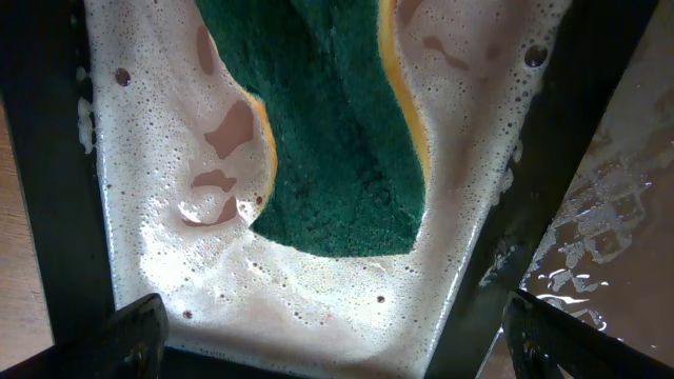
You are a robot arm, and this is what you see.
The range from the camera to the green sponge near (337, 125) is 11.5 cm.
The z-distance from the camera to point (58, 66) is 12.8 cm.
From where the picture was taken, point (88, 31) is about 13.5 cm away.
From the viewpoint of this photo, point (102, 303) is 17.6 cm away.
For point (523, 33) versus point (593, 316), the deeper object is point (593, 316).
